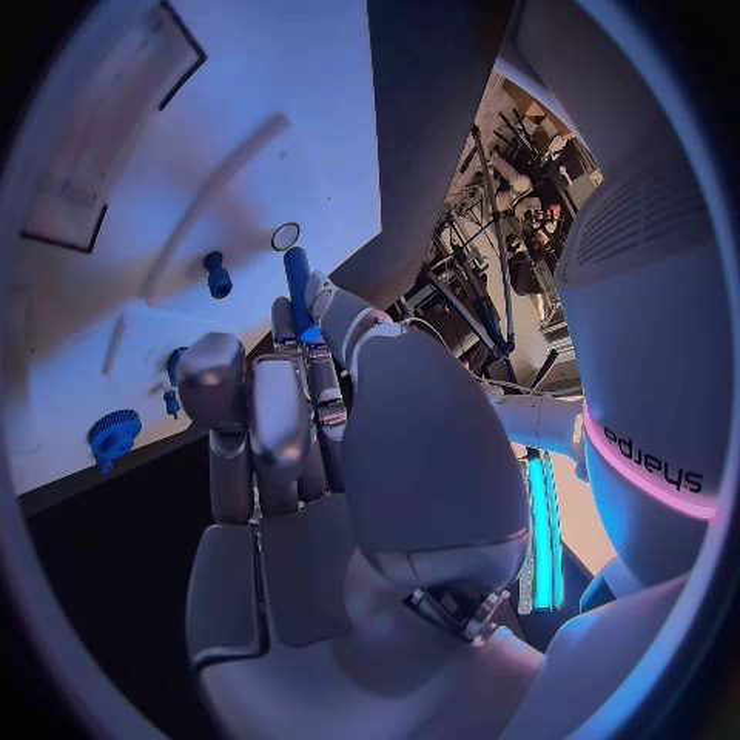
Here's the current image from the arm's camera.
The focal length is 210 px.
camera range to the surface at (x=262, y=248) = 12 cm.
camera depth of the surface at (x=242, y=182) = 8 cm.
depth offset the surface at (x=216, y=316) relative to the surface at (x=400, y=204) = -6 cm.
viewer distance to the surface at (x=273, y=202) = 10 cm.
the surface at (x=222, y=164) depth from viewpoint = 6 cm.
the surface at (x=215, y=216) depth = 8 cm.
